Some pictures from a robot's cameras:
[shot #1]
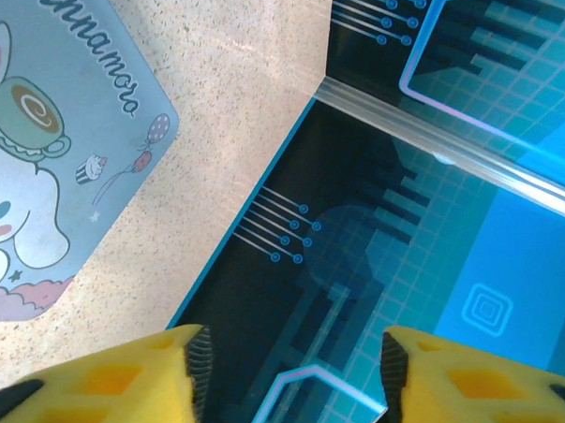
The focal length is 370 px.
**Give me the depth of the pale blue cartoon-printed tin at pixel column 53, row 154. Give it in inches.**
approximately 6 inches

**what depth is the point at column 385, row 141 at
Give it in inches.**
approximately 30 inches

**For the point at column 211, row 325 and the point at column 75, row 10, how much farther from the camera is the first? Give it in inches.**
approximately 22 inches

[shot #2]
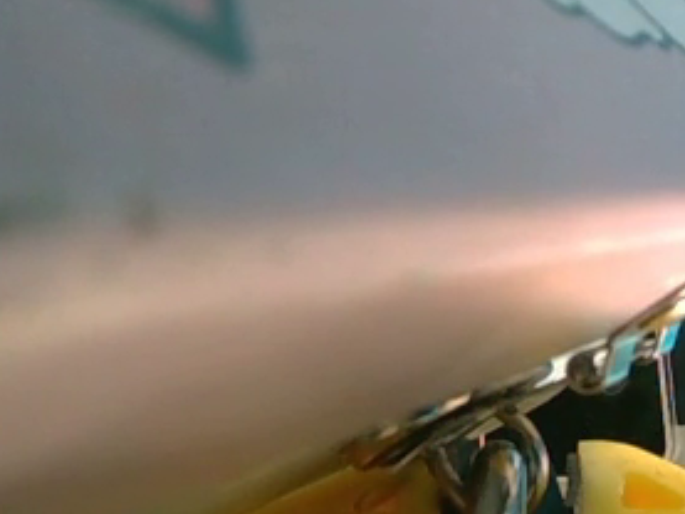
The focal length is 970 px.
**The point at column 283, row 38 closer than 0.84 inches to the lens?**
no

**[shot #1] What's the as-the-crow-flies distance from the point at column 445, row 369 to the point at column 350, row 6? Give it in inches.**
approximately 25 inches

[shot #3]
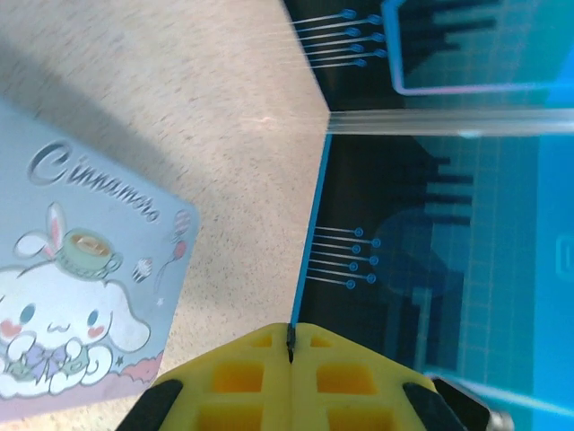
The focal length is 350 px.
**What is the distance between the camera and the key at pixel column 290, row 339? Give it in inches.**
approximately 3 inches

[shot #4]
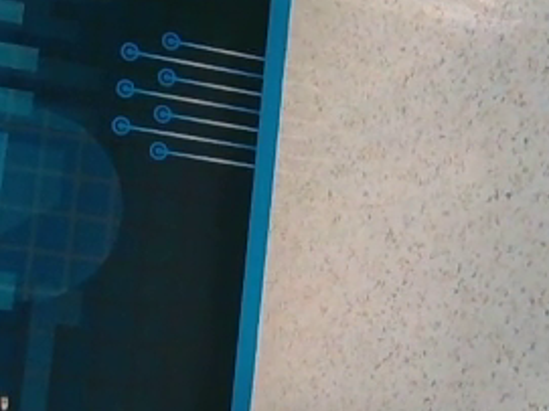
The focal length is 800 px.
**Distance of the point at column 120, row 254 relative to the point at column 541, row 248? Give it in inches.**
approximately 18 inches

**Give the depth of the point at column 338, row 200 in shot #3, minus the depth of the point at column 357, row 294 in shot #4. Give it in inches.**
10 inches

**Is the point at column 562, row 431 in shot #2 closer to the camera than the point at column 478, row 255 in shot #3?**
yes

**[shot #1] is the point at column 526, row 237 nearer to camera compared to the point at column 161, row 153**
no

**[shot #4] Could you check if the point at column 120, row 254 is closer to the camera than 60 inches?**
yes

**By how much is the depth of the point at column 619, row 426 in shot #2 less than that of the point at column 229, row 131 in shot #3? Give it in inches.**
8 inches

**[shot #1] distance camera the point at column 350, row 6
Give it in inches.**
approximately 23 inches

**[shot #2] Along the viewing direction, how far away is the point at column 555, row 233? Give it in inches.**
approximately 2 inches

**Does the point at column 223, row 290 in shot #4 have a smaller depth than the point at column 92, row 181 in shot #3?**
no

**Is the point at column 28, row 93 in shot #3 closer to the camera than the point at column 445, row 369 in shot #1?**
no

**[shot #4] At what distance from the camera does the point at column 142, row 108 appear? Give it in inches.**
approximately 30 inches

